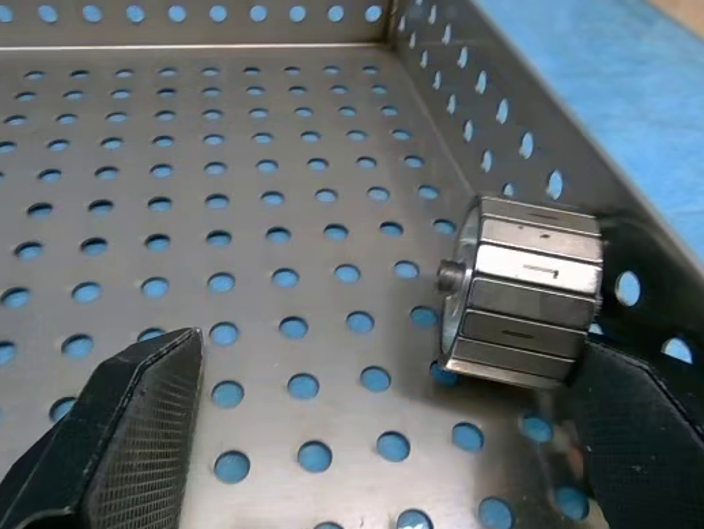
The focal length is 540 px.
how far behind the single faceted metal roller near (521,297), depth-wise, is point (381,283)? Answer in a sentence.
The difference in camera distance, point (381,283) minus the single faceted metal roller near (521,297), is 3.3 centimetres.
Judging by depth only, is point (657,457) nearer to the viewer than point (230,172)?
yes
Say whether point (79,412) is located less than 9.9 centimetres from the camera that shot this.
yes
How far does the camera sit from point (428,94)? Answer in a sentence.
The distance from the camera to point (428,94) is 18.1 centimetres.
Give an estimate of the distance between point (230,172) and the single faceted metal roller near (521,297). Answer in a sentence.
From point (230,172) to the single faceted metal roller near (521,297) it is 9.0 centimetres.
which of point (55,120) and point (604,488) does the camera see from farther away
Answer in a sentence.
Comparing point (55,120) with point (604,488), the object at greater depth is point (55,120).
